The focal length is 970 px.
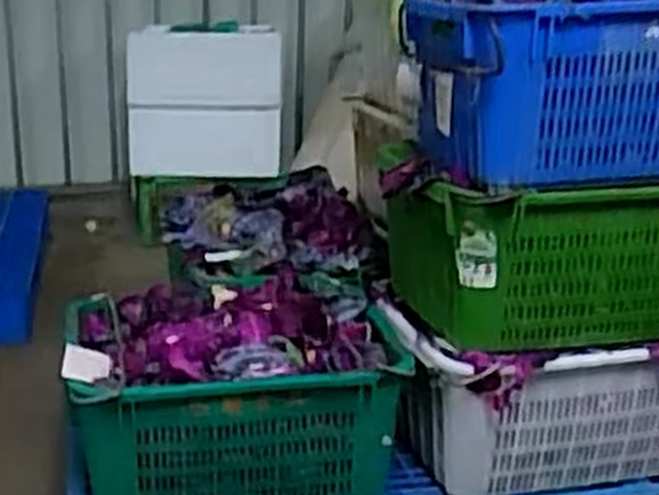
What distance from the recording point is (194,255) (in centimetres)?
215.1

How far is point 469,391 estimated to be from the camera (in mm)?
1672

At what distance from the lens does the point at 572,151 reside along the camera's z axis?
1.64m

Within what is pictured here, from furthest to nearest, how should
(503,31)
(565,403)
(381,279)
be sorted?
(381,279) > (565,403) > (503,31)

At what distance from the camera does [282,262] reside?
2092 mm

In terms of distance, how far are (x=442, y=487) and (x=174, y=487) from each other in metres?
0.48

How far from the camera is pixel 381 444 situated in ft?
5.54

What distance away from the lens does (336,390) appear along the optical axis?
1.62 meters

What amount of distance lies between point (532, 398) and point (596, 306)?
186 mm

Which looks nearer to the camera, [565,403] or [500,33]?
[500,33]

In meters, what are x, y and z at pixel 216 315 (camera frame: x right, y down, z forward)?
(-0.210, 0.127, 1.793)

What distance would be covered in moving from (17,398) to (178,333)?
0.90 metres

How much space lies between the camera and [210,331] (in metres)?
1.71

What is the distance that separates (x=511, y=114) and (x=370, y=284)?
1.799 ft

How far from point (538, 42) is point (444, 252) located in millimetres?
357

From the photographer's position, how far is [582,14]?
156.3 cm

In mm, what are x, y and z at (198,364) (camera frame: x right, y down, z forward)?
(-228, 204, 1676)

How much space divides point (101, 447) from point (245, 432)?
0.24 metres

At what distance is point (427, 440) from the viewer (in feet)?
5.86

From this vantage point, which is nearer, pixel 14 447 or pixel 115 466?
pixel 115 466

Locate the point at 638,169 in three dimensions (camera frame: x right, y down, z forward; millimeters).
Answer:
(491, -124, 1682)

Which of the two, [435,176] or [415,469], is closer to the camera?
[435,176]

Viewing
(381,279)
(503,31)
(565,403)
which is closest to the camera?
(503,31)
